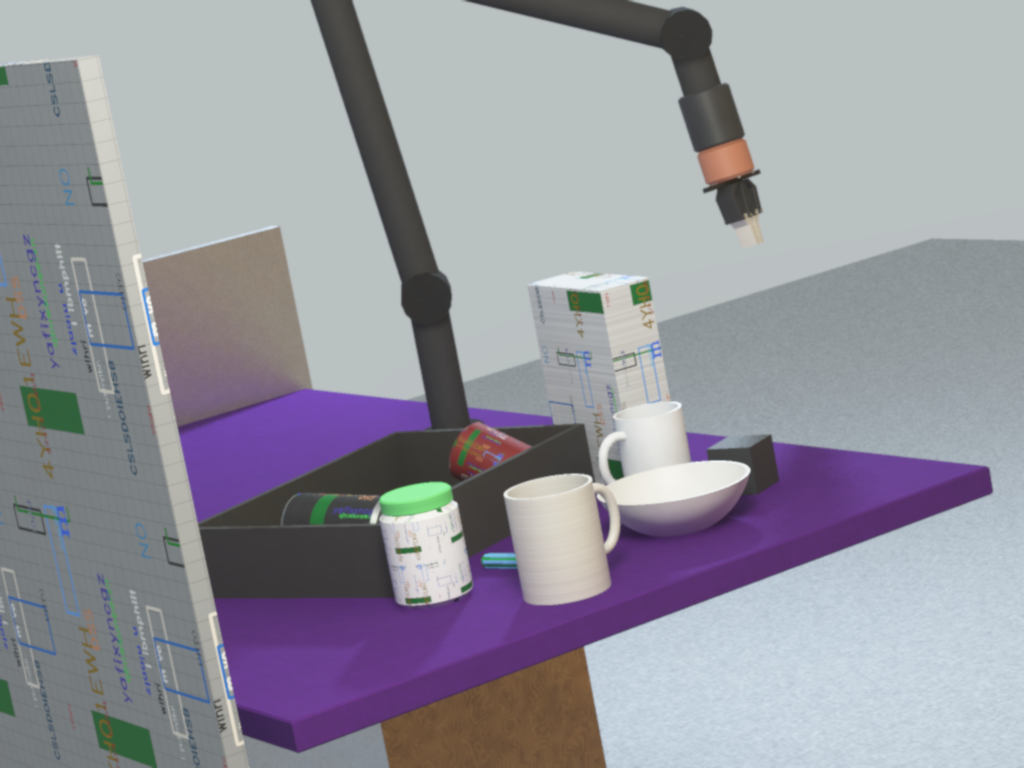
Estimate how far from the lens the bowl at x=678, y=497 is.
9.9ft

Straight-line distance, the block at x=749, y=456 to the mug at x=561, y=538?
1.2ft

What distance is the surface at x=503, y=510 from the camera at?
10.0ft

